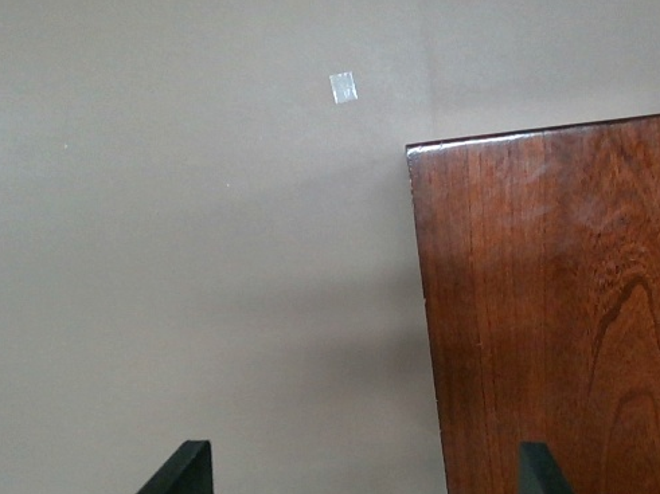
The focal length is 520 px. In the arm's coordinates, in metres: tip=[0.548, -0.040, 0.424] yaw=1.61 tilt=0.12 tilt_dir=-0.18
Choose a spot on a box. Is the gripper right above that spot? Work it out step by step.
Box: pixel (598, 334)
Going straight down, the gripper lands at: (399, 237)
Offset right in the picture: about 0.151 m
Offset up in the picture: about -0.043 m
Picture right, in the arm's axes = (cos(yaw), sin(yaw)) = (cos(1.61), sin(1.61)) = (-0.039, 0.999)
Picture up, in the arm's axes = (-sin(yaw), cos(yaw)) = (-0.999, -0.039)
Move = offset right * picture right + offset up * picture up = 0.151 * (-0.039, 0.999) + (-0.043) * (-0.999, -0.039) = (0.037, 0.153) m
Target = tip + move = (0.548, -0.040) + (0.037, 0.153) = (0.585, 0.113) m
Length of the move = sqrt(0.037^2 + 0.153^2) = 0.157 m
Lined up (within 0.02 m)? 0.157 >= 0.02, so no
